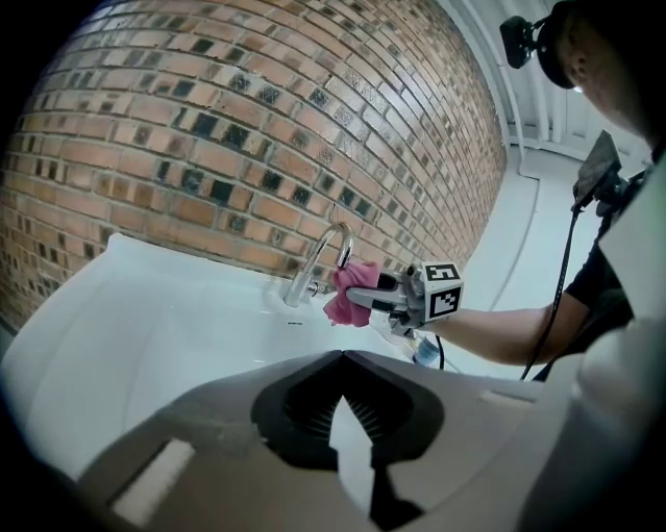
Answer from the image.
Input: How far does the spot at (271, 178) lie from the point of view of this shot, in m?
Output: 0.327m
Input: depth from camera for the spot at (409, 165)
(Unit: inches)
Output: 18.1in
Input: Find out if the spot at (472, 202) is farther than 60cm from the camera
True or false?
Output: true
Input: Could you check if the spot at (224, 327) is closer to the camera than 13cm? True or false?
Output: false
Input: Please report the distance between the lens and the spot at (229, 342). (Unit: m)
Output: 0.268m
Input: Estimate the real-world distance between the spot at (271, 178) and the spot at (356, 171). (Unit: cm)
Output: 23.2cm
